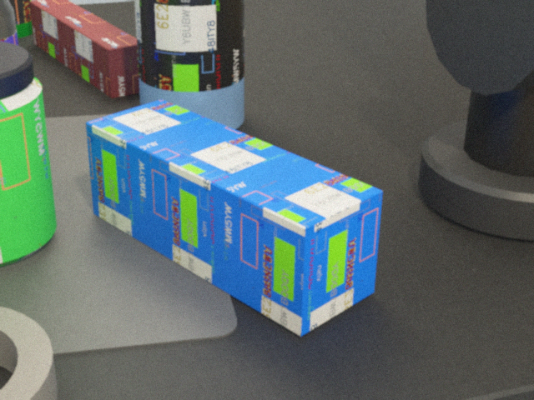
Input: Is point (24, 192) nearer to the point the photo was taken from than the box at pixel (87, 46)?
Output: yes
Input: I need to know: is point (444, 107) nearer the camera than point (286, 211) is?
Output: no
Input: Give the depth of point (415, 330) relative to the camera. (Unit: cm)
Output: 47.5 centimetres
Input: Is the separation between point (481, 92) and the camera under 20 centimetres?
Output: no
